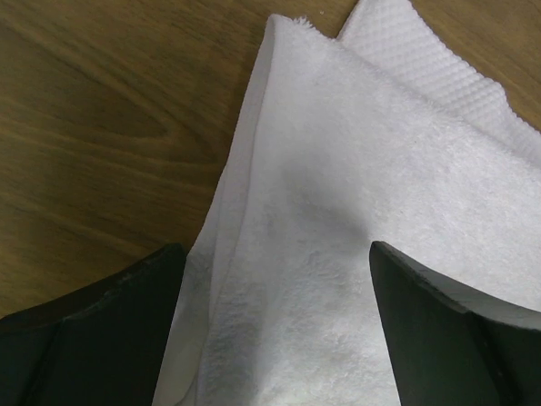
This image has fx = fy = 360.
So how far away from us is the surface at (293, 16) in this picture? Round it. Say it as you would aloud.

Six inches

At what distance from the camera does the surface at (274, 160) appear? Round it. Say it as you would aloud.

Five inches

How far is the surface at (506, 132) from me, looking through this camera? Round it. Say it as you would aloud.

Seven inches

what is distance between the surface at (293, 16) and the surface at (395, 228)
Round it. Say it as you would aloud.

Four inches

In this picture, how far from the camera is the surface at (380, 43)? Round it. Say it as you would aloud.

Seven inches

What's the straight distance from the surface at (462, 77) over to the surface at (274, 160)? Round it. Say it as you would aloud.

Five inches

How far away does the surface at (22, 121) sit from the point where this was shot? Round it. Say it as you would aloud.

Five inches

From the surface at (506, 132), how far is the surface at (380, 43)? Round it. Say it as you would aloud.

Four inches

